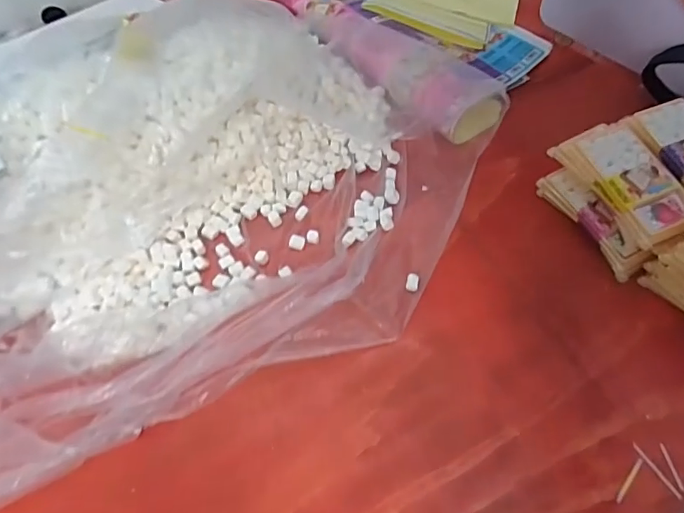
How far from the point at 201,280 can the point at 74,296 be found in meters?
0.112

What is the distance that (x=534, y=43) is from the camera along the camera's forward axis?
25.60 inches

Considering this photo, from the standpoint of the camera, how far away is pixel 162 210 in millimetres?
511

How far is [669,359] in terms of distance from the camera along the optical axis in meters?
0.437

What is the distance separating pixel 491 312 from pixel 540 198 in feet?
0.525

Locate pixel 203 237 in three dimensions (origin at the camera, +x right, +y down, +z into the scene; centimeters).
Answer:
(-14.3, -2.0, 53.9)

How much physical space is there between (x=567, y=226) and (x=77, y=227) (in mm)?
515

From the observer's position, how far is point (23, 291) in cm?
50.5

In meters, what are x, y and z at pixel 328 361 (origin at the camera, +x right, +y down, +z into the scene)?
(-0.010, 0.097, 0.459)

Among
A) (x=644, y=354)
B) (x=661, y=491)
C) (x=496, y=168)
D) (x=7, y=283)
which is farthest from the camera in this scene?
(x=496, y=168)

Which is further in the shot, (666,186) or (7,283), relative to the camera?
(7,283)

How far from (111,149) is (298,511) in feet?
1.274

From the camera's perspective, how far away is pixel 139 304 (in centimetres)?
49.8

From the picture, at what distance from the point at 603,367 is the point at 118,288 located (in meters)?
0.471

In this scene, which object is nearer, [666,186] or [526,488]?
[526,488]

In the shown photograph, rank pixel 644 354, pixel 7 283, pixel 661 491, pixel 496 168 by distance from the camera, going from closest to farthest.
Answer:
pixel 661 491 < pixel 644 354 < pixel 7 283 < pixel 496 168

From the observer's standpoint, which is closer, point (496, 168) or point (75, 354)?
point (75, 354)

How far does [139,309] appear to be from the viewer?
495 mm

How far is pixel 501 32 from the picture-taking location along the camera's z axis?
66.2 centimetres

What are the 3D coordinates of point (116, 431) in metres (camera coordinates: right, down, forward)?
(-0.182, 0.143, 0.426)

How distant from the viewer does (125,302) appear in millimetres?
494

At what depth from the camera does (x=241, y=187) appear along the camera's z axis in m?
0.553

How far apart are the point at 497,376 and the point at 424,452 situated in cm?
9.8
